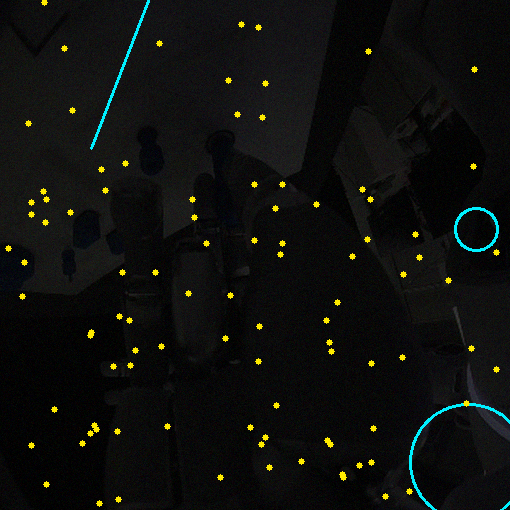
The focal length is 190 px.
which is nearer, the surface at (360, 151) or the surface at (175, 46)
the surface at (175, 46)
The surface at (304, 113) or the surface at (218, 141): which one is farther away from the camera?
the surface at (304, 113)
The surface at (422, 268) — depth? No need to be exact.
2703mm
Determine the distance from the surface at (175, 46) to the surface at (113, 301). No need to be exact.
449mm
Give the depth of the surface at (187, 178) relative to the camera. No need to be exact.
150mm
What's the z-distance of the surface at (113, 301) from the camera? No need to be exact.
373mm
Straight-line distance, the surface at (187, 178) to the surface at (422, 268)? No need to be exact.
4018mm
